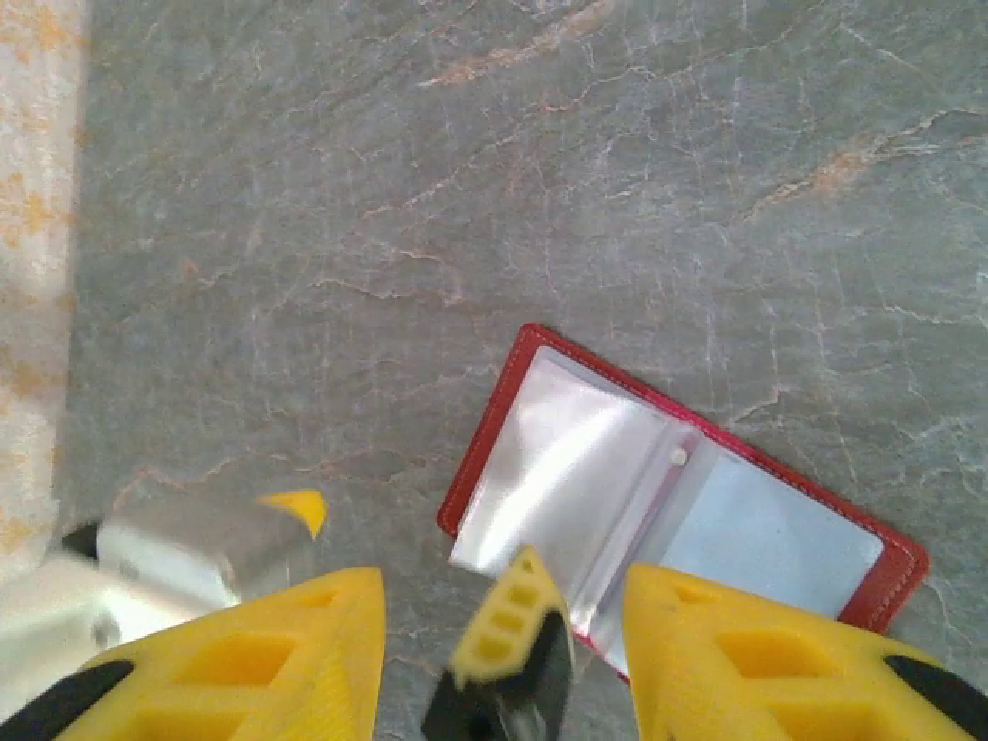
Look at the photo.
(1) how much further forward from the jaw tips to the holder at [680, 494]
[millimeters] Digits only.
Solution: 109
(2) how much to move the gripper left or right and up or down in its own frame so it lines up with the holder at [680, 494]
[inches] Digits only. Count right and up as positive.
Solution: [2.6, -2.6]
